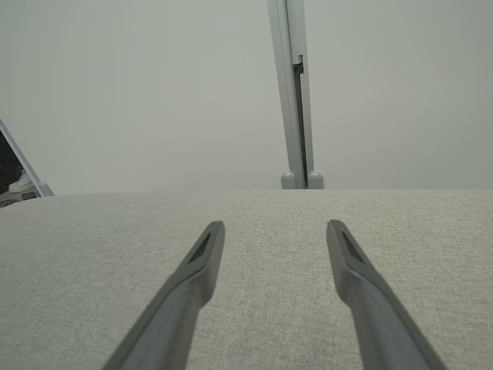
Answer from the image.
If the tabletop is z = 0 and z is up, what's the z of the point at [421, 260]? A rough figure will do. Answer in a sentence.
Its height is 0 mm.
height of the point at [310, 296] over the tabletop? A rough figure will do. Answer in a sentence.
Its height is 0 mm.
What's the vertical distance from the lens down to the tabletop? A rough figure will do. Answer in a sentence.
The camera is at 142 mm.
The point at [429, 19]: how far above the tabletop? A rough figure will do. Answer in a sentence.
It's 187 mm up.
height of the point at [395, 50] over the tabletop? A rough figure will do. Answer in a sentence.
Its height is 145 mm.
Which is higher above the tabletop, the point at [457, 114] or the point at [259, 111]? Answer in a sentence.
It's the point at [259, 111].
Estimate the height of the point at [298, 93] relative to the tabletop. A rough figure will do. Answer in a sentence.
It's 84 mm up.
